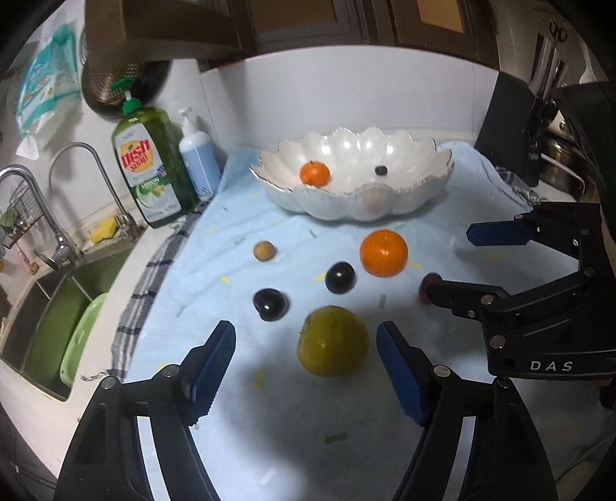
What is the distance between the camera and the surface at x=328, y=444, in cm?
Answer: 11.6 cm.
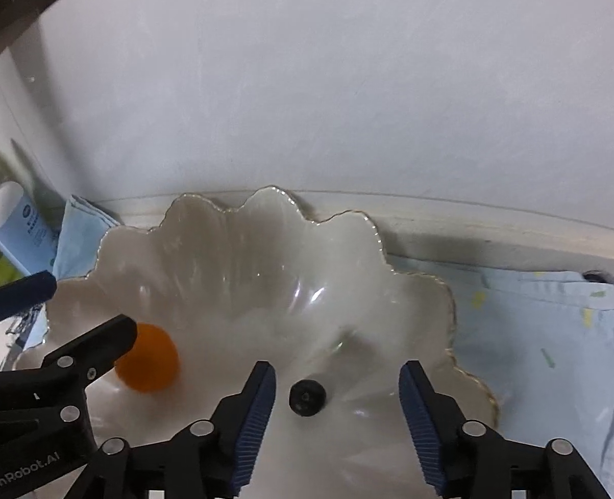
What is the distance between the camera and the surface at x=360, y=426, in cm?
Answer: 15.2 cm.
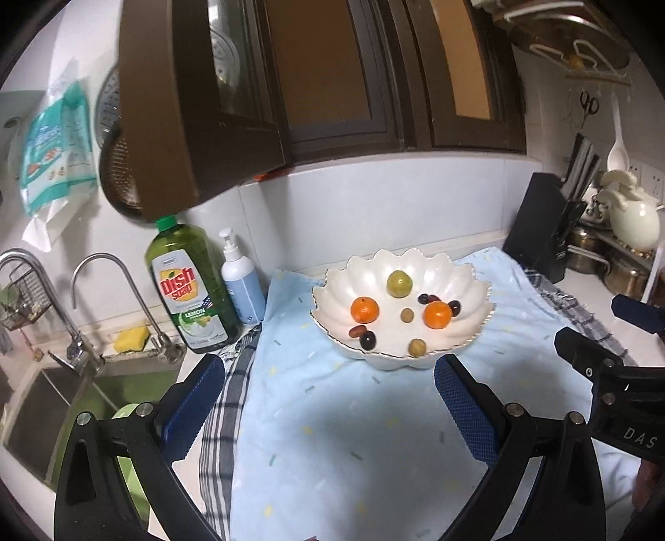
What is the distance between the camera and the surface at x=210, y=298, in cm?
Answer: 37.9 cm.
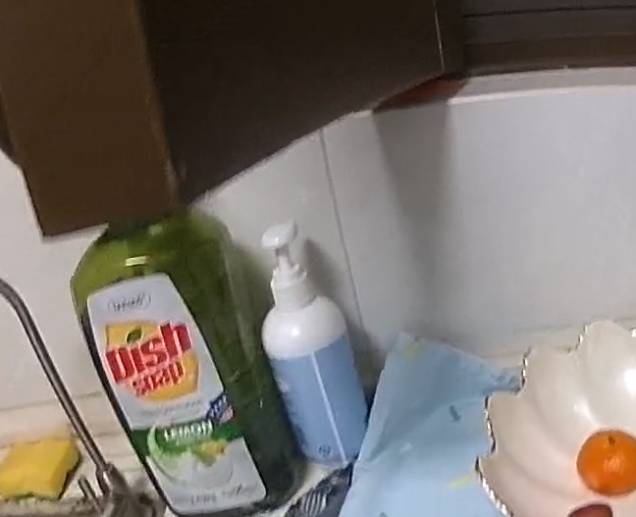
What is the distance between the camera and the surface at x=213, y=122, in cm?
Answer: 15.6 cm.
